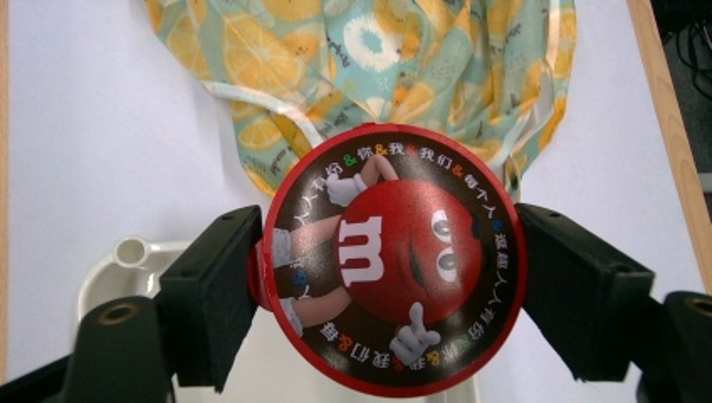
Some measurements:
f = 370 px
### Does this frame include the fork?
no

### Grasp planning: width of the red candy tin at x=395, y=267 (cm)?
approximately 6.2cm

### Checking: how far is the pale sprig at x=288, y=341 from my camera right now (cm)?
no pale sprig visible

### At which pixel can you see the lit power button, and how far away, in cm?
not in frame

